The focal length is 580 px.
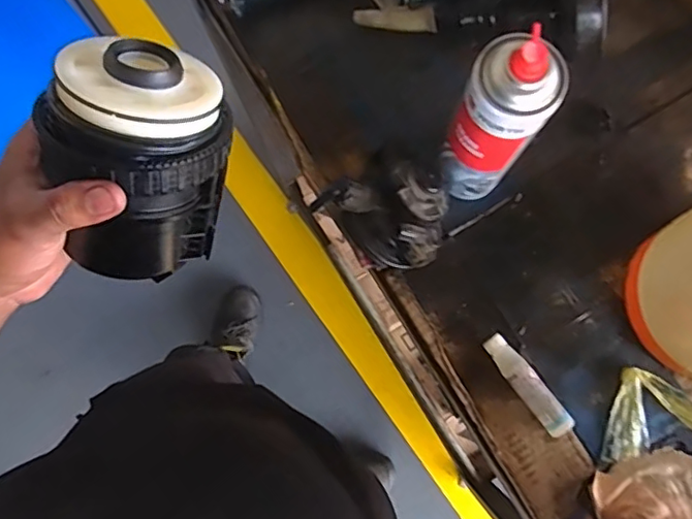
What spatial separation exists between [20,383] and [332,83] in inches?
42.21

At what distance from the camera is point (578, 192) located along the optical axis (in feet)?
1.95

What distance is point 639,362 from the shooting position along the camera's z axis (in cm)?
55.7

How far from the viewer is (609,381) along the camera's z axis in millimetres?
554

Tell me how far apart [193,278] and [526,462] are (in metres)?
0.98

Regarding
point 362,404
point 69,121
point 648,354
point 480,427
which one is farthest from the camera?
point 362,404

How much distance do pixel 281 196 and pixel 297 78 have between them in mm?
753

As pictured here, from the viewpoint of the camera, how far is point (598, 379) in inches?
21.85

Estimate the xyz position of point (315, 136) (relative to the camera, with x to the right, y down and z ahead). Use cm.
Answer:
(-3.2, -13.0, 62.0)

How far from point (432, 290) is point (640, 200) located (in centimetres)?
23.2

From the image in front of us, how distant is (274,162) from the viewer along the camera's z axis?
131.0cm

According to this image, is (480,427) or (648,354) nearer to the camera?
(480,427)

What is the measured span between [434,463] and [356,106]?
0.94 meters

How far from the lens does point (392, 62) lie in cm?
63.6

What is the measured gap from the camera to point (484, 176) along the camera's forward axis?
0.53m

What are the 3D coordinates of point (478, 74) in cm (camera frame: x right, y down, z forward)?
(9.6, -13.3, 42.1)

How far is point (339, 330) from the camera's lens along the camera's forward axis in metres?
1.40

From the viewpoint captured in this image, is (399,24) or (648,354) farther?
(399,24)

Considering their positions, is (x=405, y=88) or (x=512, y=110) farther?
(x=405, y=88)

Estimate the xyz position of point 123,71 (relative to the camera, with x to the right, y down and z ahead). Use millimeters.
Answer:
(-111, -94, 293)

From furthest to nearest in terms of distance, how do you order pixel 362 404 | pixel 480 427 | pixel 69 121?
pixel 362 404, pixel 480 427, pixel 69 121

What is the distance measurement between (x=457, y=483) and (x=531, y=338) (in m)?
0.82

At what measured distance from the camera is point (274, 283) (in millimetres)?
1398
